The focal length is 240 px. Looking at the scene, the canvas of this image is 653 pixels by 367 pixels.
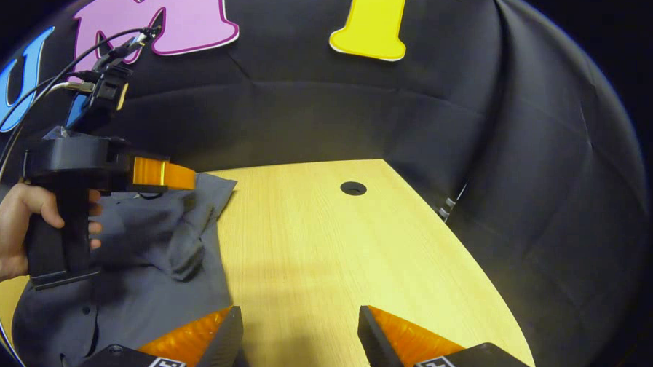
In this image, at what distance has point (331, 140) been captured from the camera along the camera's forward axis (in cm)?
53.7

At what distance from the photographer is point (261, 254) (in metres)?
0.305

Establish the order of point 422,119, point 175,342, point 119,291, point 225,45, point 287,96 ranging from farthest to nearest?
1. point 422,119
2. point 287,96
3. point 225,45
4. point 119,291
5. point 175,342

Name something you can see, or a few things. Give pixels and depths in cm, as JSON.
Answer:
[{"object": "shirt", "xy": [139, 293], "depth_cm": 19.9}, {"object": "table", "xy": [328, 264], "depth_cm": 29.4}, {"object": "sleeve", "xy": [190, 235], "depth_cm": 29.8}]

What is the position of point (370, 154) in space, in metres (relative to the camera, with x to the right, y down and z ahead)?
(0.118, -0.087, 0.605)

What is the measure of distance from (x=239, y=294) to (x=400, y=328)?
21.4 cm

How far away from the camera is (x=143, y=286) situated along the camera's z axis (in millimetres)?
210

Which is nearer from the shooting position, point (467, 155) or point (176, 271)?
point (176, 271)

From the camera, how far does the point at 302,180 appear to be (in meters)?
0.505

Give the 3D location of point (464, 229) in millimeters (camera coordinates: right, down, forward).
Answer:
(378, 126, 541)

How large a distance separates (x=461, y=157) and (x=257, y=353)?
0.657m

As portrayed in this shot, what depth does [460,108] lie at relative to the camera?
1.663 ft

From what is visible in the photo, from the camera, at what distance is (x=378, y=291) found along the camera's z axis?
0.837 ft

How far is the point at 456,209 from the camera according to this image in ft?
1.902

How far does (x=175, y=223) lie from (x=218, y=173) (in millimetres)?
221

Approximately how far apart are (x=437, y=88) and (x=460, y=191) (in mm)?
329

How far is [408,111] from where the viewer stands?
1.663ft
